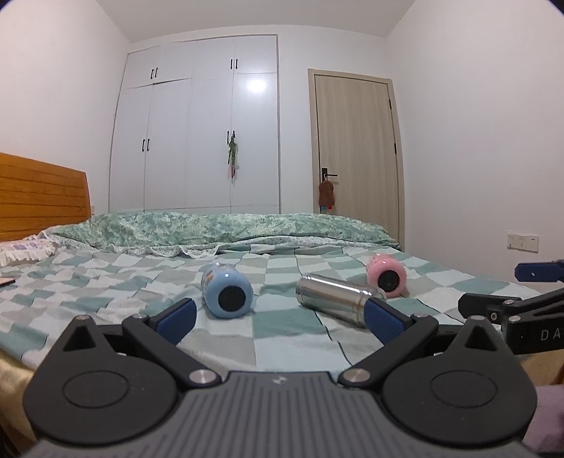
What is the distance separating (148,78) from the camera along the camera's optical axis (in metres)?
2.174

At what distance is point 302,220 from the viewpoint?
3.989ft

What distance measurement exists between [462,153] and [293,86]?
5.425 feet

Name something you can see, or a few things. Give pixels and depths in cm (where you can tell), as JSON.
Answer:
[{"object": "pink cup", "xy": [386, 273], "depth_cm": 48.4}, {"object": "checked bedspread", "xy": [106, 282], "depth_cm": 59.1}, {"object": "steel cup", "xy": [337, 298], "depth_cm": 38.7}, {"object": "light blue cup", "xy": [227, 290], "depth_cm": 41.0}, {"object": "wooden headboard", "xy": [39, 197]}, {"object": "rumpled green quilt", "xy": [226, 229], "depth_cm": 117.1}]

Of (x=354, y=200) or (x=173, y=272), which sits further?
(x=354, y=200)

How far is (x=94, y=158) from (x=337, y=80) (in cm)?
249.1

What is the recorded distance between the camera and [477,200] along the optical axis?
4.682 feet

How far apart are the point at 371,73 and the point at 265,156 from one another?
150.0 cm

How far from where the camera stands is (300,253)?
106.9 centimetres

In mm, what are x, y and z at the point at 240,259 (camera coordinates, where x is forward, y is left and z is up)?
(932, 142, -88)

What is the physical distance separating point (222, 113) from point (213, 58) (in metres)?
0.687

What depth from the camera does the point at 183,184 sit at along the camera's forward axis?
2.274 m

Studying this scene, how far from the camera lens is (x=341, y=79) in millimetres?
2297

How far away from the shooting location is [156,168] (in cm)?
224.9

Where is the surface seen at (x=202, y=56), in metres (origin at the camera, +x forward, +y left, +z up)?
(2.194, 0.813, 1.855)

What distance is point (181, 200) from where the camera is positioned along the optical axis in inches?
89.85

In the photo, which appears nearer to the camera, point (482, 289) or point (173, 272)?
point (482, 289)

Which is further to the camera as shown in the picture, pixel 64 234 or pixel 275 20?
pixel 275 20
